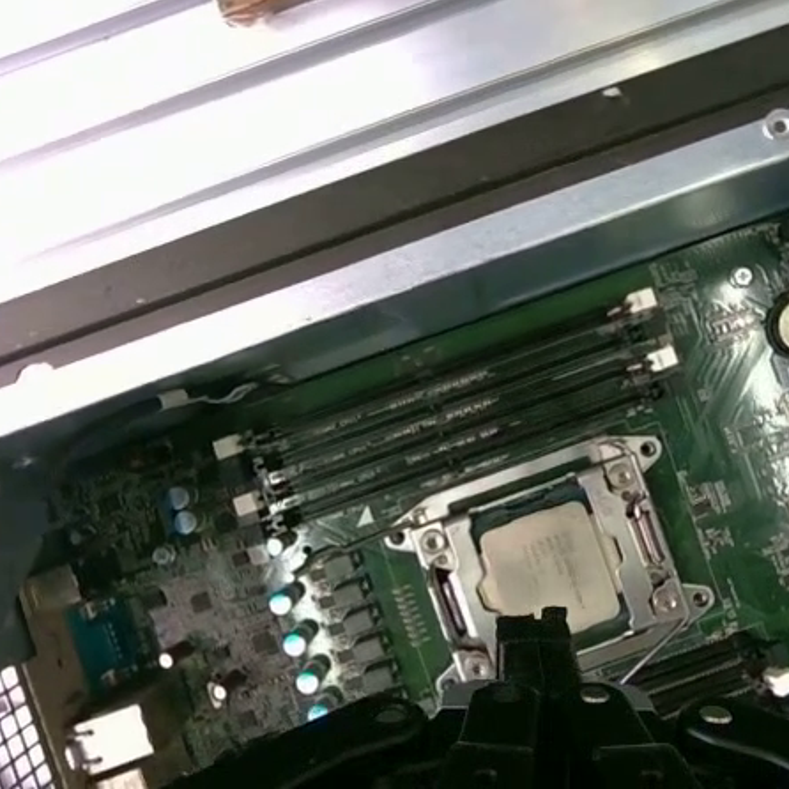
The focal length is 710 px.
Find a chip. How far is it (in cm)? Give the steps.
Location: (542, 559)
Opposite edges: (483, 601), (608, 552)
Apparent size = sqrt((608 - 483)^2 + (601 - 552)^2) = 134 px
Physical size ≈ 4.6 cm
Distance = focal length * physical size / apparent size = 710 * 4.6 / 134 = 24.4 cm
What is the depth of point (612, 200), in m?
0.101
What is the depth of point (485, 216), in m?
0.101
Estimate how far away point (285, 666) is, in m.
0.248
